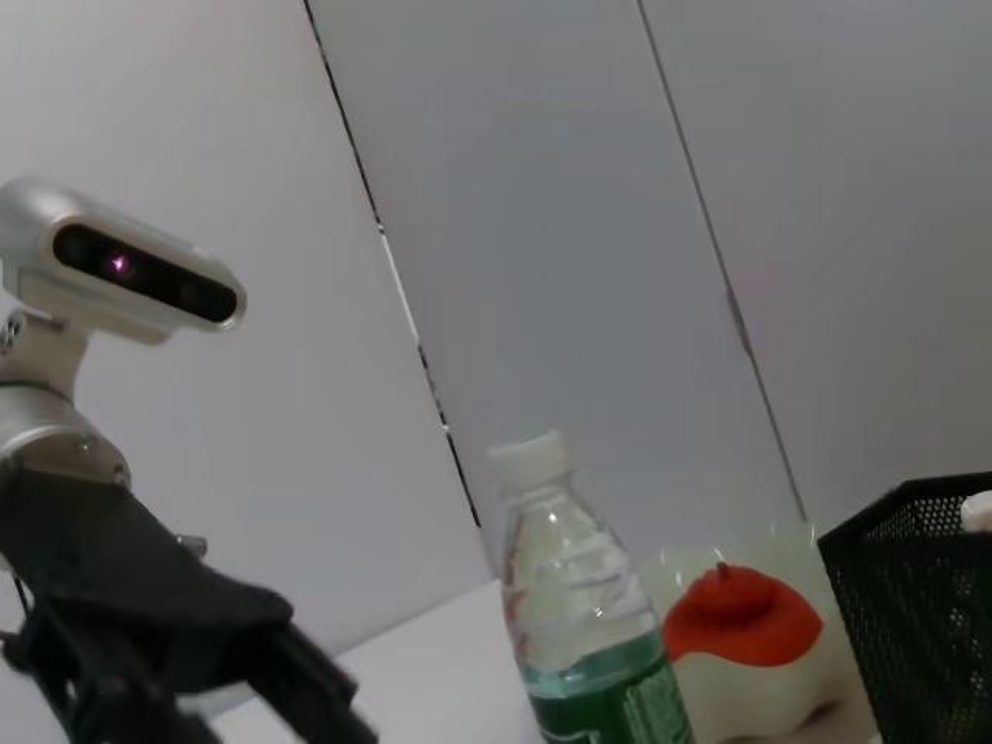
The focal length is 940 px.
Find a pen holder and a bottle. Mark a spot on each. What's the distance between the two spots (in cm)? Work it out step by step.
Pen holder: at (923, 605), depth: about 32.8 cm
Bottle: at (582, 620), depth: about 35.7 cm
Gap across the image: about 11.6 cm
Depth gap = 35.7 - 32.8 = 2.9 cm
Total distance = sqrt(gap across the image^2 + depth gap^2) = sqrt(11.6^2 + 2.9^2) = 12.0 cm
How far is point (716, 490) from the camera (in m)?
0.698
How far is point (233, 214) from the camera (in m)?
0.885
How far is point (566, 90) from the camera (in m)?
0.707
